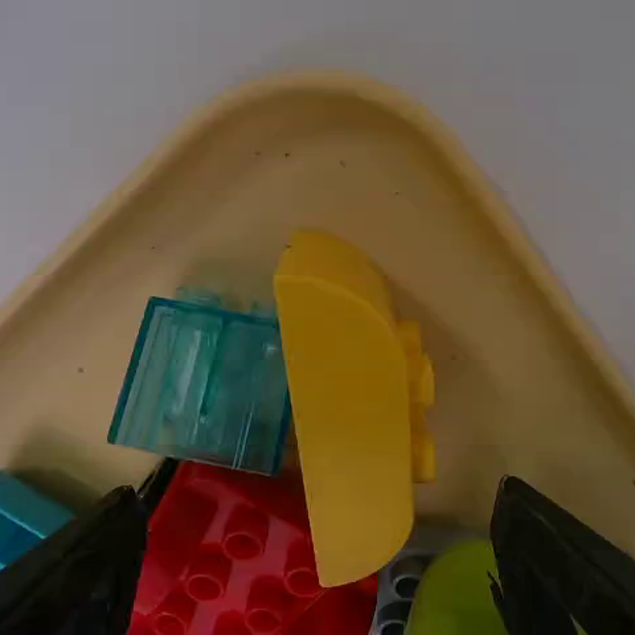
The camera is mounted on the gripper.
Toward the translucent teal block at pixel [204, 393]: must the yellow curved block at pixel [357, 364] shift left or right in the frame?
left
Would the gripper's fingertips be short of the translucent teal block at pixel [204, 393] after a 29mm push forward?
No
